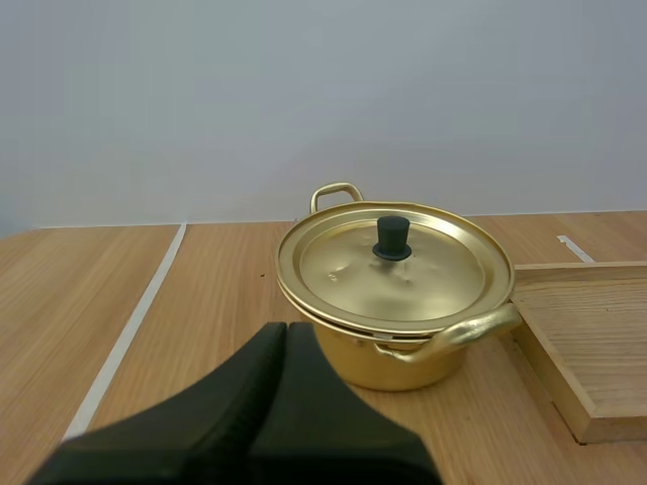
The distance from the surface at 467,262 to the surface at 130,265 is 33.7 cm.
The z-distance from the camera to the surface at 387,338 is 22.4 cm.
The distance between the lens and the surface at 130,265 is 41.7 cm.
